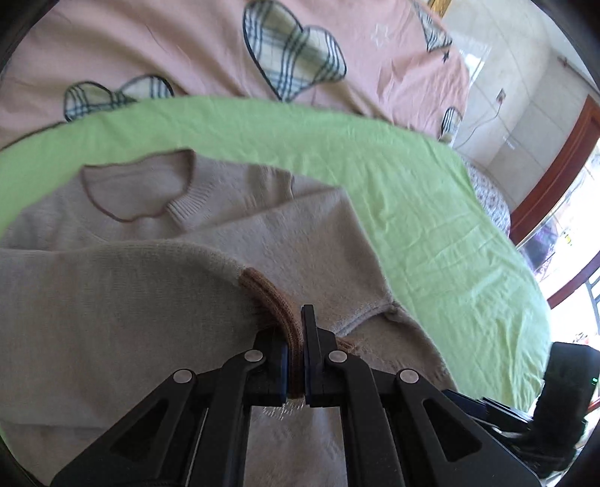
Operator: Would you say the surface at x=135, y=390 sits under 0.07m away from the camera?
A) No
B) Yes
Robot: A)
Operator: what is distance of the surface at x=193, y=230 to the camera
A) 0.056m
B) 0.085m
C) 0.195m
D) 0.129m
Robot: C)
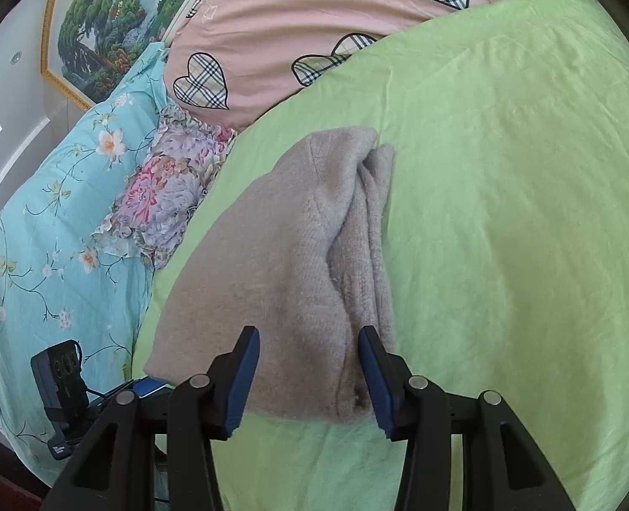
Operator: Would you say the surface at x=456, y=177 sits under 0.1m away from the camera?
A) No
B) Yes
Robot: A)
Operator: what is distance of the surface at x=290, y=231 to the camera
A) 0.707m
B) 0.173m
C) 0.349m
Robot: B)
